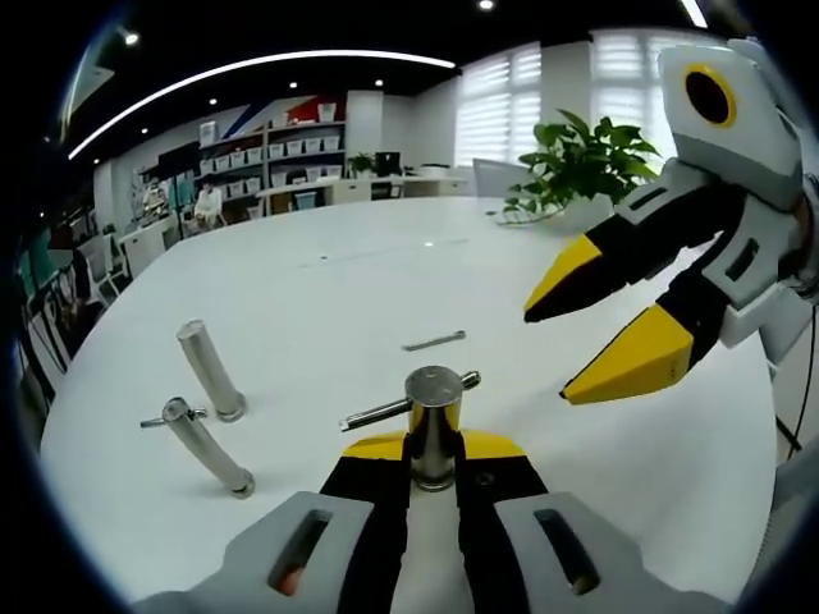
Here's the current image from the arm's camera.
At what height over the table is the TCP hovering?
To bring its tips level with the table, the hand must descend 2.0 cm.
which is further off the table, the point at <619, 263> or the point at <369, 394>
Of the point at <619, 263> and the point at <369, 394>, the point at <619, 263> is higher.
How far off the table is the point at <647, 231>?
Measured up from the table, the point at <647, 231> is at 11.8 cm.
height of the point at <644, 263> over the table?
Measured up from the table, the point at <644, 263> is at 10.3 cm.
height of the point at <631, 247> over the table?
Measured up from the table, the point at <631, 247> is at 10.9 cm.
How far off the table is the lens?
The lens's height over the table is 13.0 cm.
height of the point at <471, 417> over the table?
The point at <471, 417> is 0.0 cm above the table.
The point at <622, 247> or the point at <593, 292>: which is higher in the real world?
The one that's higher is the point at <622, 247>.
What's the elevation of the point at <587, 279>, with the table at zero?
Relative to the table, the height of the point at <587, 279> is 9.1 cm.
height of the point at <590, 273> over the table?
Measured up from the table, the point at <590, 273> is at 9.4 cm.
